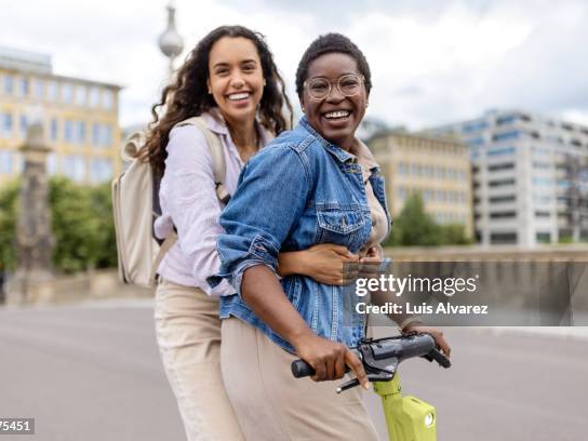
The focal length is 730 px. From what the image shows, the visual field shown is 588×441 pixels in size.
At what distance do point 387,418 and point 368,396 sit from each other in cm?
477

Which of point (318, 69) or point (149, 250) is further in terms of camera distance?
point (149, 250)

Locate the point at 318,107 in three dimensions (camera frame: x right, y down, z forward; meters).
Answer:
(0.06, -0.28, 1.80)

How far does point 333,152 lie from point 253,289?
391mm

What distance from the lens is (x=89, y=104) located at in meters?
63.8

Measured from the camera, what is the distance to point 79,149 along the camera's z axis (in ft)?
206

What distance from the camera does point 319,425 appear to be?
171 cm

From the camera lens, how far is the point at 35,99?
60845mm

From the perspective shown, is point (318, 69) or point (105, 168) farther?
point (105, 168)

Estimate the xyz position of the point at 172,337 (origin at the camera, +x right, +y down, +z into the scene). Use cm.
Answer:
(-41, 40, 247)

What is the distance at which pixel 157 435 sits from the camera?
17.9 feet

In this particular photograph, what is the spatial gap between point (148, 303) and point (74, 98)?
44.1 meters

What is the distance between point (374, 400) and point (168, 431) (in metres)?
1.83

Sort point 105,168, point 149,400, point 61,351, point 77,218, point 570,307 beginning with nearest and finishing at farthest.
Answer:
point 570,307, point 149,400, point 61,351, point 77,218, point 105,168

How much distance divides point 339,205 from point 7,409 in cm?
559

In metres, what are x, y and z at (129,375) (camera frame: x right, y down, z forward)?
(-1.81, 1.70, 8.04)

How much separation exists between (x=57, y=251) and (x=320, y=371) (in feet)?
149

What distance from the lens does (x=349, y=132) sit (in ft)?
5.92

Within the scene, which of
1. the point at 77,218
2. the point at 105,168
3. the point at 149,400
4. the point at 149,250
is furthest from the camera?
the point at 105,168

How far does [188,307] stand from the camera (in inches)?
97.2

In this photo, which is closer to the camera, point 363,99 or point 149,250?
point 363,99

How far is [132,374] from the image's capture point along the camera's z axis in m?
8.10

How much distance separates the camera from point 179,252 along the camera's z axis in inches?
99.1
